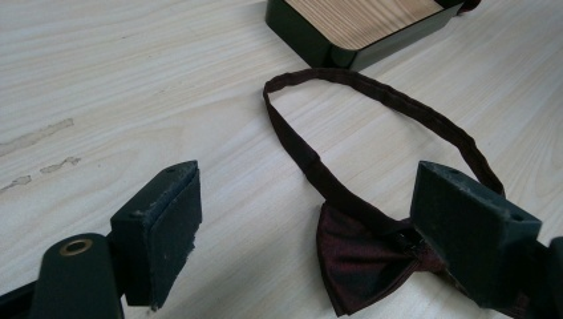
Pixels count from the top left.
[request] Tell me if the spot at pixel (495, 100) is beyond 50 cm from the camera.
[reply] no
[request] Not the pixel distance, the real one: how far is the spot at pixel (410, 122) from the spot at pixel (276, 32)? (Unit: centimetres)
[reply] around 13.3 cm
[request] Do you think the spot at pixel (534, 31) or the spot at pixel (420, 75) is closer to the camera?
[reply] the spot at pixel (420, 75)
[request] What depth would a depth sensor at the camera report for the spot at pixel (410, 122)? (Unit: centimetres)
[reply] around 22.5 cm
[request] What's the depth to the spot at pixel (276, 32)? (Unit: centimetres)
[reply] around 24.4 cm
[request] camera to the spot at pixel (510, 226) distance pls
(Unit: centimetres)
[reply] around 6.3 cm
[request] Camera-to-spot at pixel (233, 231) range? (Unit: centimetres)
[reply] around 15.5 cm
